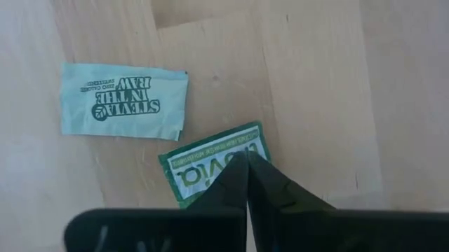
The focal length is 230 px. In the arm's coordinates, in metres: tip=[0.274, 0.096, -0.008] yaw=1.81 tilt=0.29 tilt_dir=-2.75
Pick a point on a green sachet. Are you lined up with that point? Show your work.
Green sachet: at (193, 164)
Going straight down, the gripper lands at: (245, 163)
Gap right in the image ≈ -0.025 m
Gap up in the image ≈ 0.000 m
Image right, in the arm's axes = (cos(yaw), sin(yaw)) = (cos(1.81), sin(1.81)) = (-0.237, 0.972)
Image up, in the arm's axes = (-sin(yaw), cos(yaw)) = (-0.972, -0.237)
Move = gap right · image right + gap up · image up = -0.025 · (-0.237, 0.972) + 0.000 · (-0.972, -0.237) = (0.006, -0.024) m
Target = tip + move = (0.274, 0.096) + (0.006, -0.024) = (0.280, 0.072) m
Length of the move = √(0.006² + (-0.024)²) = 0.025 m
Lined up (within 0.02 m)? 0.025 ≥ 0.02, so no
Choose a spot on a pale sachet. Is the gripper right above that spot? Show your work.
Pale sachet: at (123, 101)
Going straight down, the gripper lands at: (245, 163)
Gap right in the image ≈ -0.059 m
Gap up in the image ≈ 0.030 m
Image right, in the arm's axes = (cos(yaw), sin(yaw)) = (cos(1.81), sin(1.81)) = (-0.237, 0.972)
Image up, in the arm's axes = (-sin(yaw), cos(yaw)) = (-0.972, -0.237)
Move = gap right · image right + gap up · image up = -0.059 · (-0.237, 0.972) + 0.030 · (-0.972, -0.237) = (-0.015, -0.064) m
Target = tip + move = (0.274, 0.096) + (-0.015, -0.064) = (0.259, 0.032) m
Length of the move = √((-0.015)² + (-0.064)²) = 0.066 m
Lined up (within 0.02 m)? 0.066 ≥ 0.02, so no
